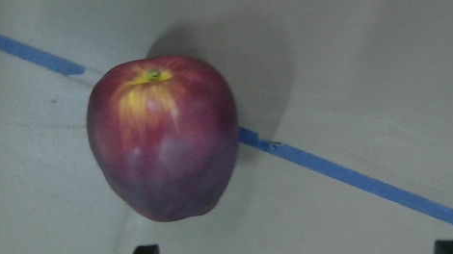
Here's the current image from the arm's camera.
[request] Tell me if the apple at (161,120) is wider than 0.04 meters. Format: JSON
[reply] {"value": true}
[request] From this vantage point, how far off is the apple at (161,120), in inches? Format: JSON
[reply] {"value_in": 8.3}
